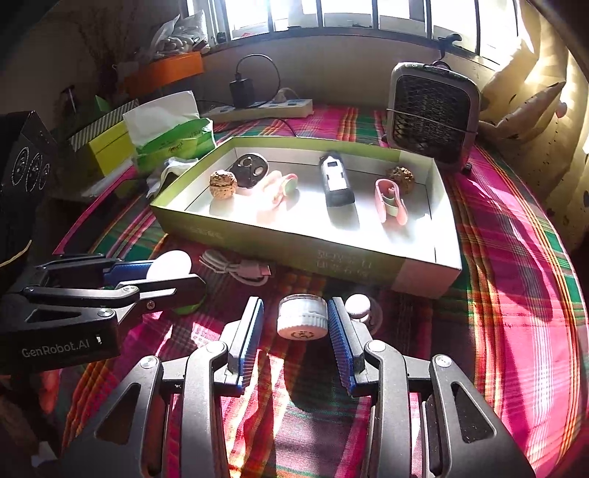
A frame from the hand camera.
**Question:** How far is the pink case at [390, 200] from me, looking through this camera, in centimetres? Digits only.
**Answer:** 18.1

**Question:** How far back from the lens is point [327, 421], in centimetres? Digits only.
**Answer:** 9.1

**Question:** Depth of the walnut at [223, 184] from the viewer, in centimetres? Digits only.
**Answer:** 20.3

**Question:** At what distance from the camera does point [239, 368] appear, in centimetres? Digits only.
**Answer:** 7.2

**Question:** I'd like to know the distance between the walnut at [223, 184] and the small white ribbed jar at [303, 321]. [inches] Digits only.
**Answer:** 6.0

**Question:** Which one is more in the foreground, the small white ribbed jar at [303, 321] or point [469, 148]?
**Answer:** small white ribbed jar at [303, 321]

